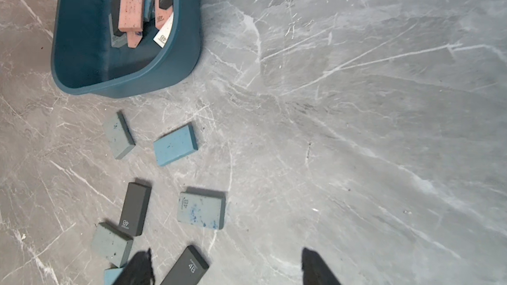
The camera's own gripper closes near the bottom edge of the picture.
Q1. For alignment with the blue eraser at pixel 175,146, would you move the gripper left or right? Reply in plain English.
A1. Compared with the jaws, the blue eraser at pixel 175,146 is off to the left.

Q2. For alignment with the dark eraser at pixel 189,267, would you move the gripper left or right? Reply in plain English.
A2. Compared with the jaws, the dark eraser at pixel 189,267 is off to the left.

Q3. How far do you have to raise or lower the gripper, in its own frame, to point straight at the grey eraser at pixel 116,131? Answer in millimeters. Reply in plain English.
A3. In the end effector's frame, the vertical correction needed to align with the grey eraser at pixel 116,131 is 92 millimeters down.

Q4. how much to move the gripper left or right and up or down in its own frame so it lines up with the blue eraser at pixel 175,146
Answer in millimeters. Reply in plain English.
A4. The alignment correction needed for the blue eraser at pixel 175,146 in the gripper's frame is 53 millimeters left and 84 millimeters down.

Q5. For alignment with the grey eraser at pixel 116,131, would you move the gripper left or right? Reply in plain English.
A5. Compared with the jaws, the grey eraser at pixel 116,131 is off to the left.

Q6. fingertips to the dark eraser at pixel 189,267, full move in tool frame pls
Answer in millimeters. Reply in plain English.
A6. Using the gripper's own axes, the move from the fingertips to the dark eraser at pixel 189,267 is 33 millimeters left, 153 millimeters down and 109 millimeters forward.

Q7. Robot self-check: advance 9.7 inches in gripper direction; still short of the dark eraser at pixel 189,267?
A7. no

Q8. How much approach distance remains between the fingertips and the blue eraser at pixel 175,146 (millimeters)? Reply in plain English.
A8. The axial distance from the jaws to the blue eraser at pixel 175,146 is 183 millimeters.

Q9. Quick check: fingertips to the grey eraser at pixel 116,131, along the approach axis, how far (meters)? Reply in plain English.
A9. In the pointing direction, the distance still to close between the jaws and the grey eraser at pixel 116,131 is 0.22 meters.

